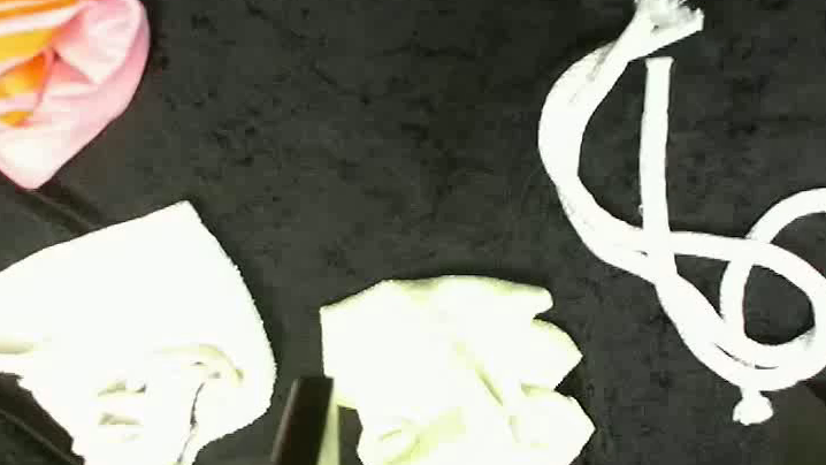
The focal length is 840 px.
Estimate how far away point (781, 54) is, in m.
0.48
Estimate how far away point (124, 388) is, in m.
0.52
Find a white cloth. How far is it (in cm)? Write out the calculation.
Position in the image: (117, 319)
Edges: (30, 256), (221, 436)
Size in the image = sqrt((221 - 30)^2 + (436 - 256)^2) = 262 px
True size ≈ 16.0 cm
Depth = focal length * true size / size in the image = 840 * 16.0 / 262 = 51.3 cm
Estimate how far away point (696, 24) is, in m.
0.46
